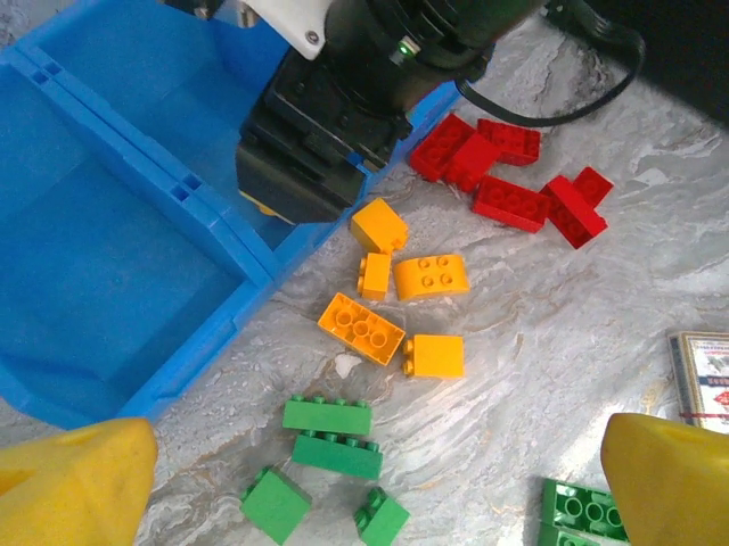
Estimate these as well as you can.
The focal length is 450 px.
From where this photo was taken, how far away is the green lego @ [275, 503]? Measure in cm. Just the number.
30.3
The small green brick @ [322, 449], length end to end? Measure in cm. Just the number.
6.3
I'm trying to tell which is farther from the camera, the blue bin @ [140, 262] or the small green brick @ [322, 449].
blue bin
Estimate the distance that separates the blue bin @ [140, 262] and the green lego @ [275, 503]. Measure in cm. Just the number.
22.5
